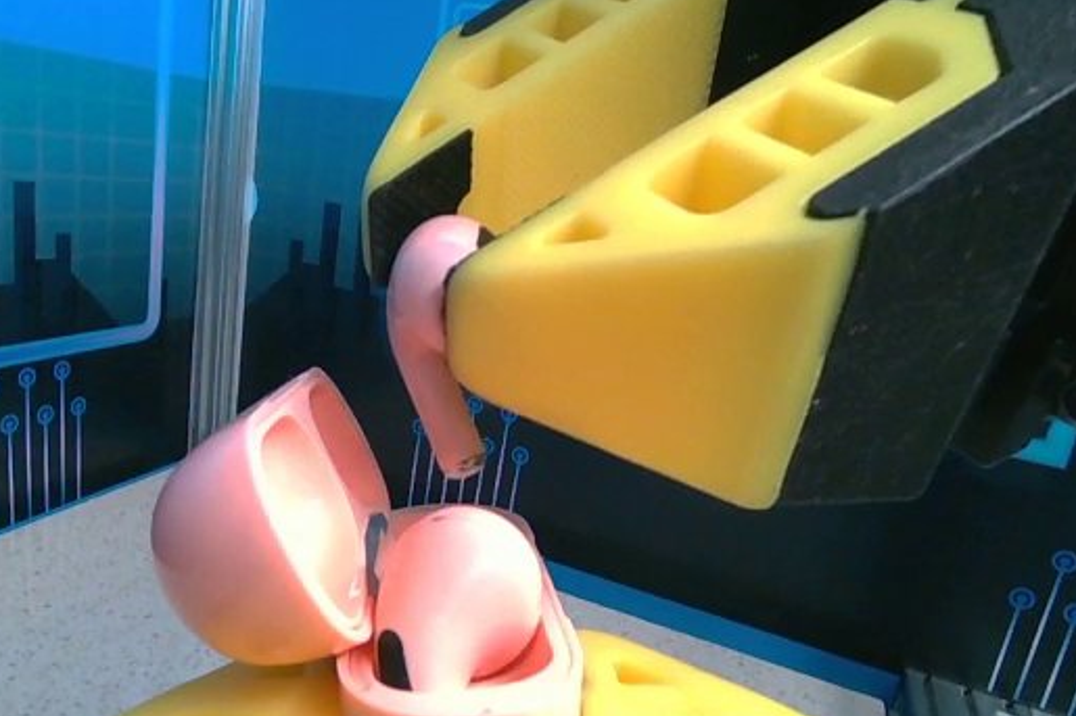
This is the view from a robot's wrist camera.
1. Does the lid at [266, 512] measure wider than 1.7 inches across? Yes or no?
no
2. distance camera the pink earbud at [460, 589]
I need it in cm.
7 centimetres
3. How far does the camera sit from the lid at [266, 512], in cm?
6 centimetres
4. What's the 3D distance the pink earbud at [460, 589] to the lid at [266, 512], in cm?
2 centimetres
